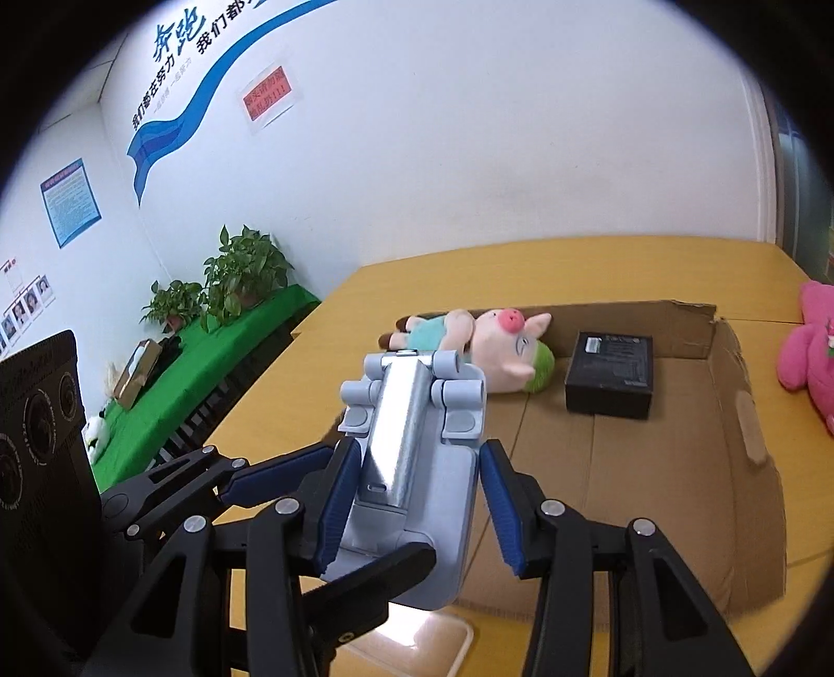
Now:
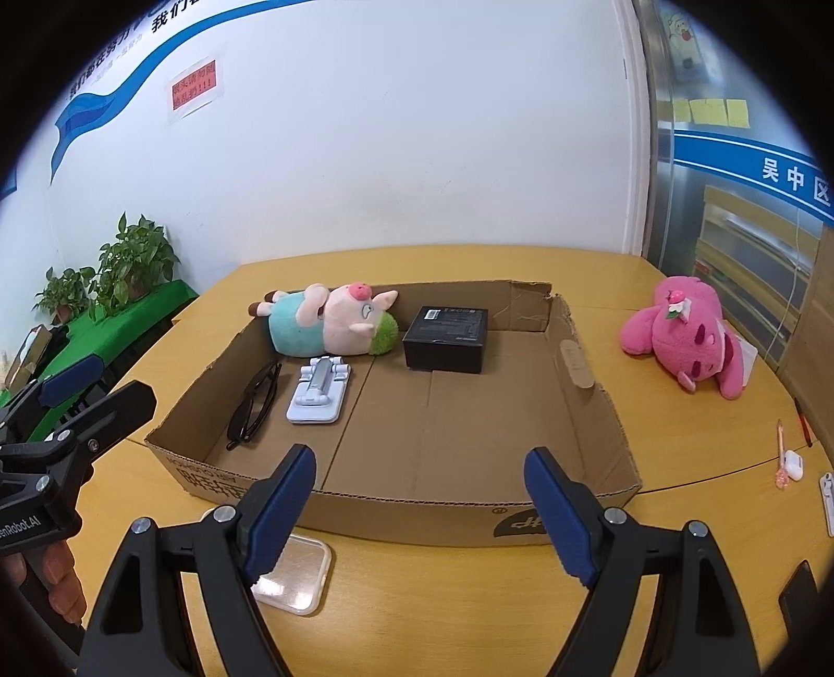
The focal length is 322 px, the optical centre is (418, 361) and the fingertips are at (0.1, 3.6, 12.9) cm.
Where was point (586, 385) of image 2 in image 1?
[759, 458]
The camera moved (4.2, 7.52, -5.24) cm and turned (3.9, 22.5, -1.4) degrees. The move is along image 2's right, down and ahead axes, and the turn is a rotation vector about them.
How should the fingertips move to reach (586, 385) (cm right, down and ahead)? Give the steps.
In image 1: (759, 458)
Lens distortion: too large to triangulate
Estimated depth ~ 28.2 cm
Right of the camera ~ 16.3 cm
Down from the camera ~ 2.3 cm
Offset = (right, down, depth) - fingertips = (16.3, 2.3, 28.2) - (0.1, 3.6, 12.9) = (16.2, -1.3, 15.3) cm
Would closing now pinch that exact spot? no
